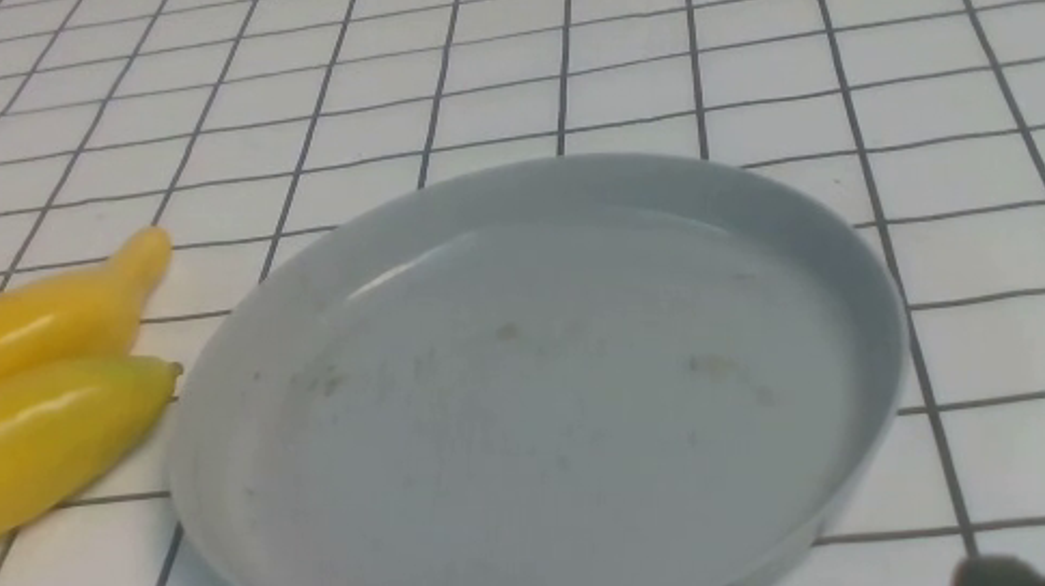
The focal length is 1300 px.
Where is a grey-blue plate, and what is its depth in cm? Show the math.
Position in the image: (535, 410)
Endpoints: (174, 503), (905, 327)
Size in the image = sqrt((905 - 174)^2 + (503 - 327)^2) = 752 px
Real size: about 19.1 cm
Depth = focal length * real size / size in the image = 1300 * 19.1 / 752 = 33.0 cm
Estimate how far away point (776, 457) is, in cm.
32.6
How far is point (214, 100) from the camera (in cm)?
53.7
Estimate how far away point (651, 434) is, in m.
0.34
